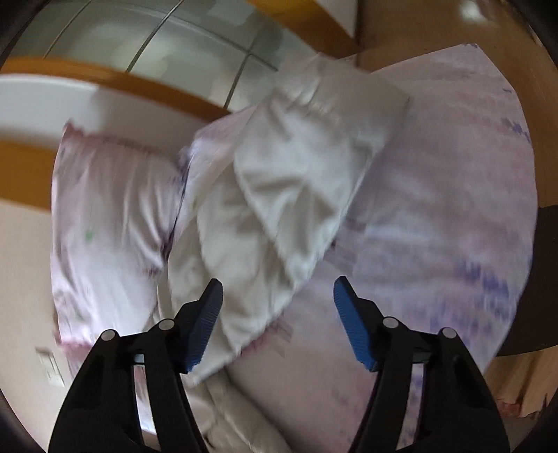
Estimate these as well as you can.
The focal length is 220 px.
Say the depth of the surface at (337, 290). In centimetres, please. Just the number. 10.3
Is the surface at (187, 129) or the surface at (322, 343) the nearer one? surface at (322, 343)
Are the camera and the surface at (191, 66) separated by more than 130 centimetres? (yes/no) no
